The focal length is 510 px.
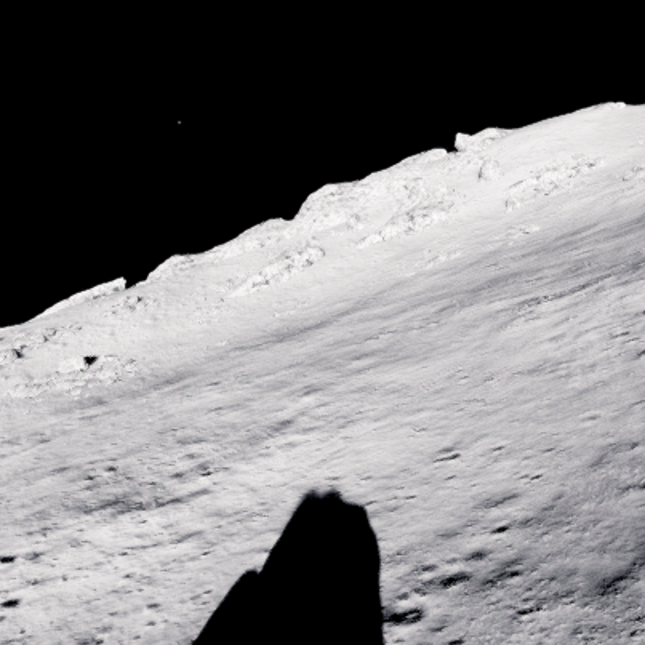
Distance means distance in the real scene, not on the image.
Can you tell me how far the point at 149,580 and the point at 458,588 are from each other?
396 inches

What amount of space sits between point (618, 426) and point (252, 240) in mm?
67084

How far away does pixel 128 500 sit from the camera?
21.2 metres

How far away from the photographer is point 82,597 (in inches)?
612

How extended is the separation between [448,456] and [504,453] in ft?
6.12

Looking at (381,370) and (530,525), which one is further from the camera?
(381,370)

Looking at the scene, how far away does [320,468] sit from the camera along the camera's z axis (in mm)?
18320

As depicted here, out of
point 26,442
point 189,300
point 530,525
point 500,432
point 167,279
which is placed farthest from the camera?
point 167,279

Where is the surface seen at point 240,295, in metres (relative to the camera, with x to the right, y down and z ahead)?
(-8.89, -2.78, 58.81)

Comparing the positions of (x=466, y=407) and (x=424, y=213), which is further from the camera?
(x=424, y=213)

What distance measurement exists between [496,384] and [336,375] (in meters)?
10.4

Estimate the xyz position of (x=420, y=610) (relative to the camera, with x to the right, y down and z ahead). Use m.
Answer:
(2.00, 5.85, 9.70)

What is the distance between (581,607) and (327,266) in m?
53.6

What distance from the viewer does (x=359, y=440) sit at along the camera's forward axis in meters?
19.0

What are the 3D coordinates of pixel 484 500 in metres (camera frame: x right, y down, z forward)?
(4.10, 4.49, 12.25)

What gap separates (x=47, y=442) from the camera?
33.4 metres

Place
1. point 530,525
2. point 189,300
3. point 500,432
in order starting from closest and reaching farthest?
point 530,525 < point 500,432 < point 189,300

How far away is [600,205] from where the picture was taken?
47499mm

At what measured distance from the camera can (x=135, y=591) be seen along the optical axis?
14.9 meters

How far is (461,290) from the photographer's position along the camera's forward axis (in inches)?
1384

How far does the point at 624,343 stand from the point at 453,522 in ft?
29.7

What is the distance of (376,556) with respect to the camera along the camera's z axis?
1207cm
